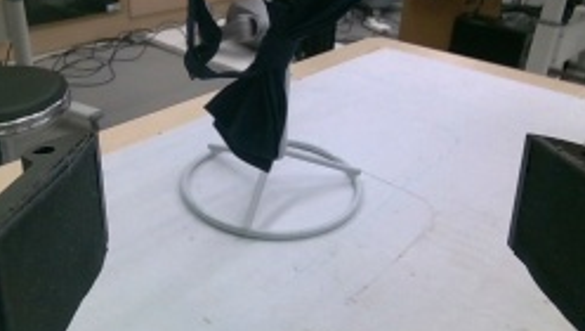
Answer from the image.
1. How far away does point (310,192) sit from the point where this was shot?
39.0 cm
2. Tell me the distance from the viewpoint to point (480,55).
219.3 cm
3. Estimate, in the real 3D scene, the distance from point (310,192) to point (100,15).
264.8 cm
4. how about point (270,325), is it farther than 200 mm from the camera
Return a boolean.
true
